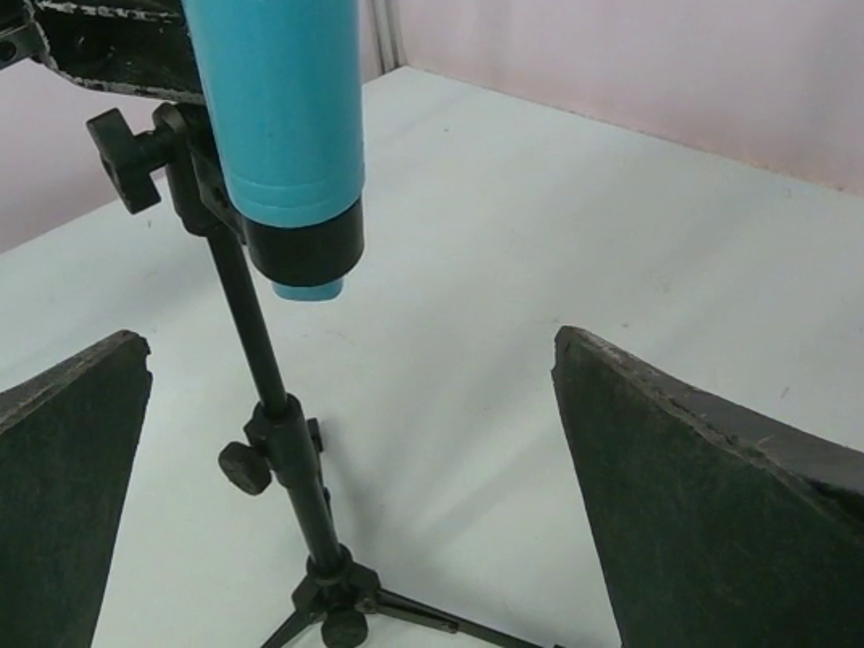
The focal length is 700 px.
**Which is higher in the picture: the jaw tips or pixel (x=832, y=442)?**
In the picture, the jaw tips appear higher than pixel (x=832, y=442).

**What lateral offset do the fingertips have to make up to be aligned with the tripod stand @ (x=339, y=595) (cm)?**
0.6 centimeters to the left or so.

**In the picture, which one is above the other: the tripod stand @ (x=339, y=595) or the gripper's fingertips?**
In the picture, the gripper's fingertips are above the tripod stand @ (x=339, y=595).

